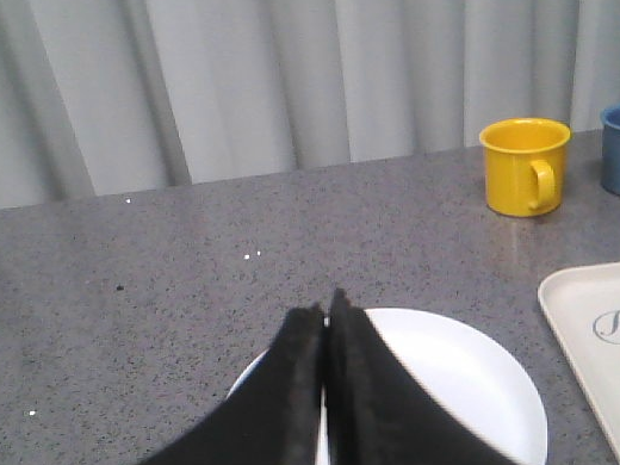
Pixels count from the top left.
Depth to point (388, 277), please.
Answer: 19.1 inches
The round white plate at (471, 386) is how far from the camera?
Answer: 14.2 inches
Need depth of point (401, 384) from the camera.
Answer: 3.5 inches
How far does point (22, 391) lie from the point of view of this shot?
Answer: 17.1 inches
